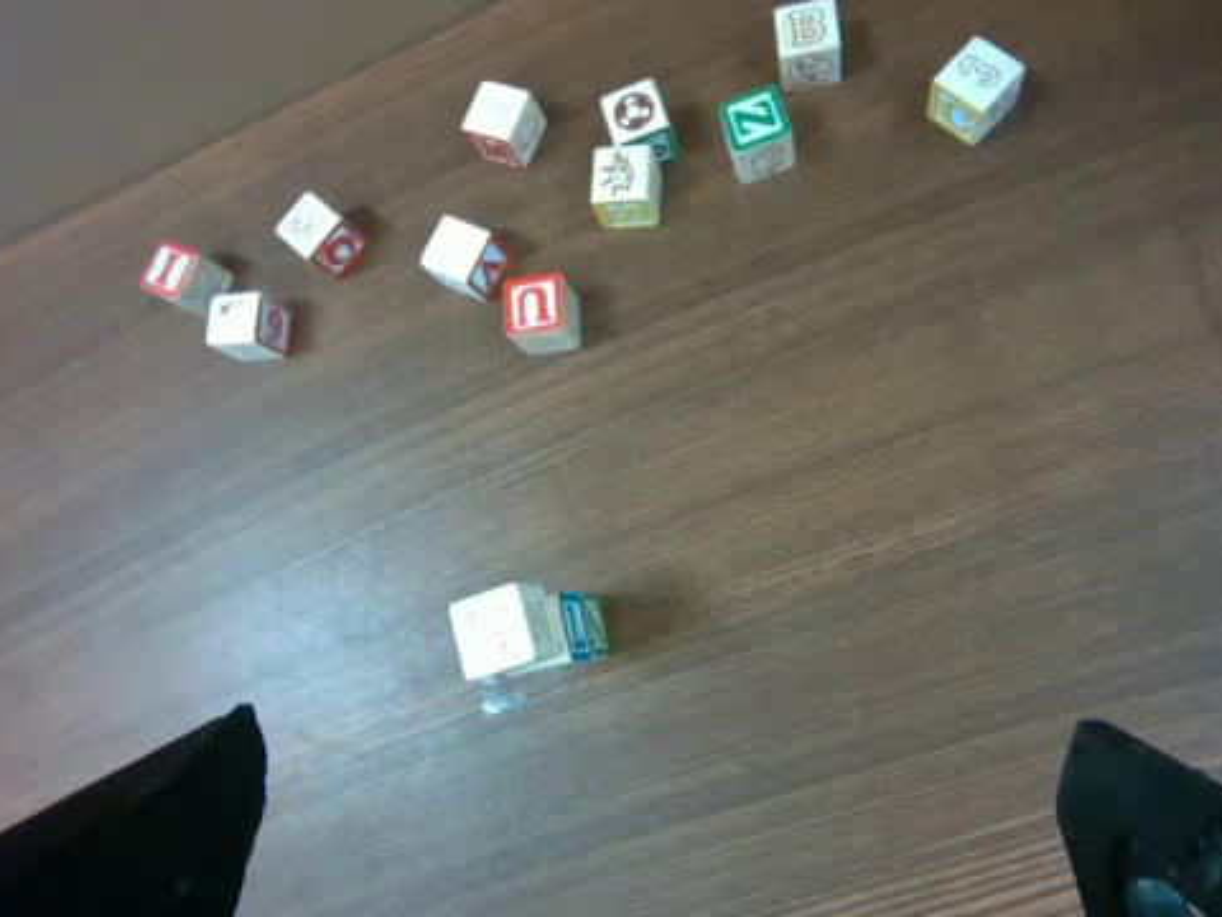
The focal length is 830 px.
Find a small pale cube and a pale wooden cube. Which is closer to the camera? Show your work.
Small pale cube: pixel (971, 90), depth ≈ 38.6 cm
Pale wooden cube: pixel (248, 327), depth ≈ 44.6 cm
Comparison: 38.6 < 44.6
Closer to the camera: small pale cube
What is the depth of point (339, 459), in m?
0.451
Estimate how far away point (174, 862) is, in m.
0.079
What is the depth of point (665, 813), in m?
0.376
